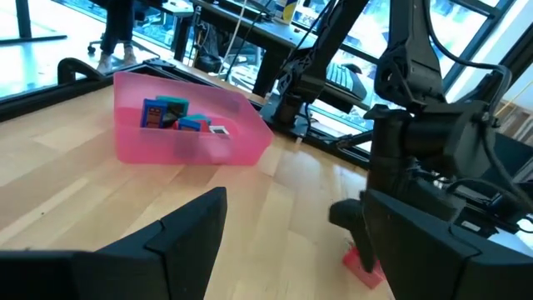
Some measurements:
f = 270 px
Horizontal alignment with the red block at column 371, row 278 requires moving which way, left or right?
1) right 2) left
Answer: 1
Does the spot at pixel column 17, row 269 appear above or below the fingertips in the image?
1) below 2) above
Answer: 1
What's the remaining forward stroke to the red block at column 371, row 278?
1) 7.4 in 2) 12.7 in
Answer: 1
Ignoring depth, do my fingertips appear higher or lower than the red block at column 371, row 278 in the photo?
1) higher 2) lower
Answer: 1
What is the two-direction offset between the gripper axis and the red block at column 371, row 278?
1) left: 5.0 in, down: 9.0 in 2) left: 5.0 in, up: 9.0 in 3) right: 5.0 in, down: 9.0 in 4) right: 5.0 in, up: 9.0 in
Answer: 3
